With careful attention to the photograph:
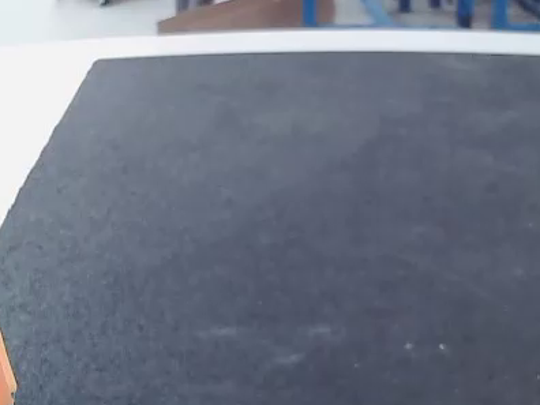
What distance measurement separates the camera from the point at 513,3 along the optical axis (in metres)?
3.954

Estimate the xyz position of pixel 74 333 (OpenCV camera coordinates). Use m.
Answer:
(-0.120, 0.079, 0.440)

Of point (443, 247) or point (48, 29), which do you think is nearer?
point (443, 247)

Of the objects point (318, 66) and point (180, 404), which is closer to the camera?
point (180, 404)

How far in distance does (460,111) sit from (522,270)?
0.313m

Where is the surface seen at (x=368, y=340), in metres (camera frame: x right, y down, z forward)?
(0.058, 0.081, 0.434)

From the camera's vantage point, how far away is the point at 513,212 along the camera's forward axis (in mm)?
572

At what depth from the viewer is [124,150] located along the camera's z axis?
2.254 feet

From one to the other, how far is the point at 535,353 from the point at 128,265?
274 mm

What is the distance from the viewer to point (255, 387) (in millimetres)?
399

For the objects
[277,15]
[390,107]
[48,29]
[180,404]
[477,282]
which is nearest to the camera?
[180,404]

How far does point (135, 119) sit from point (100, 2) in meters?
4.461

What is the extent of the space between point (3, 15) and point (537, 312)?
4887 millimetres

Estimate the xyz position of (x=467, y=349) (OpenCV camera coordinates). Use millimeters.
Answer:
(115, 86, 423)

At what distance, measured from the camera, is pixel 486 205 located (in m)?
0.582

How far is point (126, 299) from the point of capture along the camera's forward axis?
0.473 metres

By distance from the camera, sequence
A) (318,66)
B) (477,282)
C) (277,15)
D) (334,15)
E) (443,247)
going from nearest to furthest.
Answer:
1. (477,282)
2. (443,247)
3. (318,66)
4. (277,15)
5. (334,15)

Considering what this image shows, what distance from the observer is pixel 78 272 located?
50.3cm

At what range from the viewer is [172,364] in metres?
0.416

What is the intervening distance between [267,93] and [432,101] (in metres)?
0.180

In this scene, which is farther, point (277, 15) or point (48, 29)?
point (48, 29)

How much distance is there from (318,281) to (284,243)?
5.5 centimetres

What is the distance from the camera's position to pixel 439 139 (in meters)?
0.700
